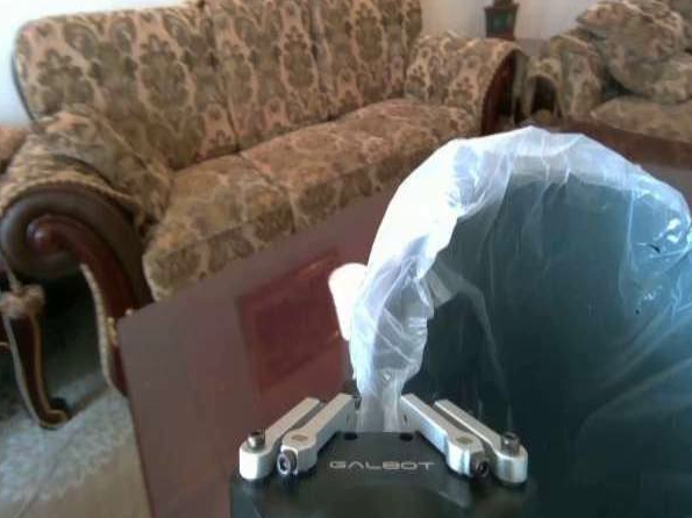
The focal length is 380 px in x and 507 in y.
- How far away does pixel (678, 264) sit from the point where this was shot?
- 25.8 cm.
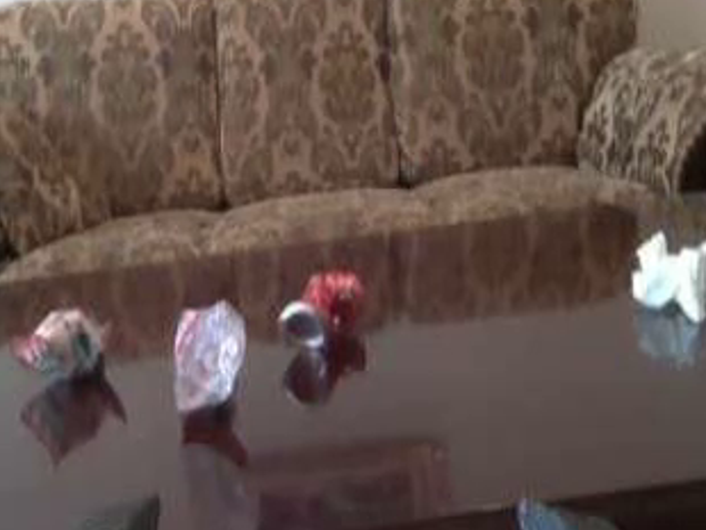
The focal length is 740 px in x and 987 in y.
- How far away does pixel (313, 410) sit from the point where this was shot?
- 66.9 cm.
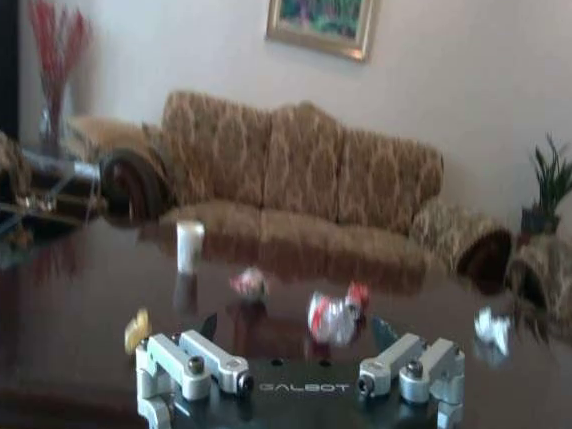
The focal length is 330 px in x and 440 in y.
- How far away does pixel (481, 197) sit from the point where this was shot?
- 282.4 cm.
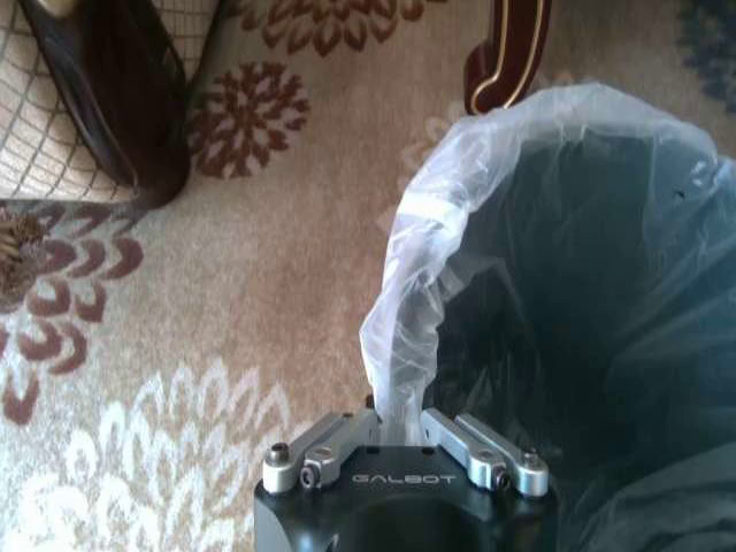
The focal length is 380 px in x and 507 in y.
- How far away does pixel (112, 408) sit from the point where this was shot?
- 53.5 cm.
